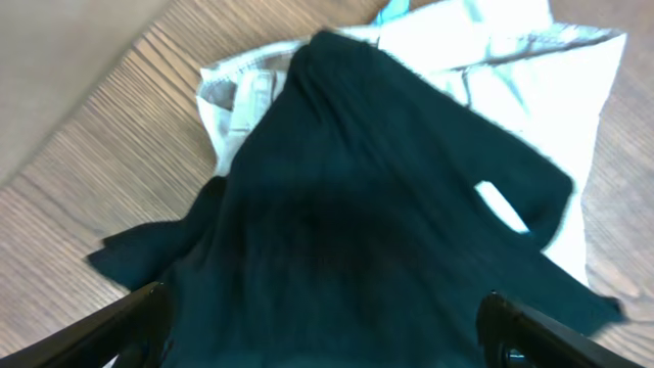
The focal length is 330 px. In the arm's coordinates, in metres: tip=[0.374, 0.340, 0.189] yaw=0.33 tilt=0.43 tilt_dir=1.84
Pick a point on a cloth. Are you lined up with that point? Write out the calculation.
Cloth: pixel (523, 66)
Going straight down, the gripper lands at: (320, 218)
Error right in the picture ≈ 0.113 m
Error up in the picture ≈ 0.100 m
Picture right, in the arm's axes = (cos(yaw), sin(yaw)) = (cos(0.33), sin(0.33)) = (0.946, 0.324)
Picture up, in the arm's axes = (-sin(yaw), cos(yaw)) = (-0.324, 0.946)
Move = error right * picture right + error up * picture up = 0.113 * (0.946, 0.324) + 0.100 * (-0.324, 0.946) = (0.074, 0.131) m
Goal = tip + move = (0.374, 0.340) + (0.074, 0.131) = (0.448, 0.471) m
Length of the move = sqrt(0.074^2 + 0.131^2) = 0.150 m
Lined up (within 0.02 m)? 0.150 >= 0.02, so no
